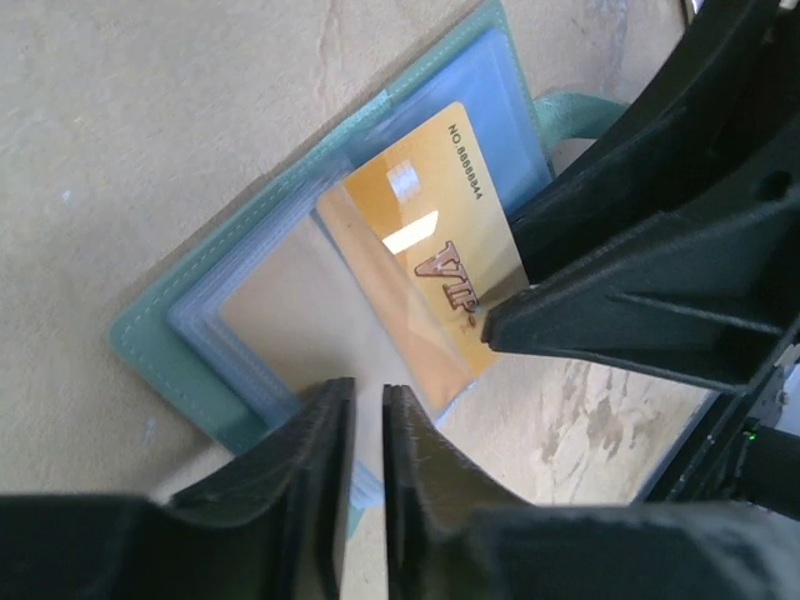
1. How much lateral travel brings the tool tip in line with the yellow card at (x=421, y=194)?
right by 0.6 inches
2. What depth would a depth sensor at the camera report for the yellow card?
6.4 inches
